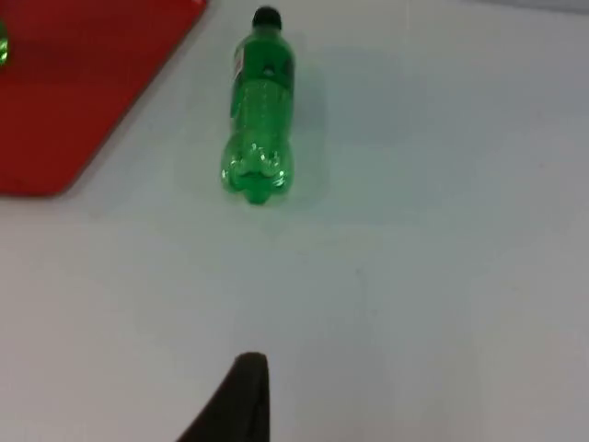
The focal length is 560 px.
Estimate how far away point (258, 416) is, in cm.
9.3
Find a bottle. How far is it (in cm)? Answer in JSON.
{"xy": [256, 168], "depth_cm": 45.3}
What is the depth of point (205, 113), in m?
0.548
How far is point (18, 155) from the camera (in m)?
0.499
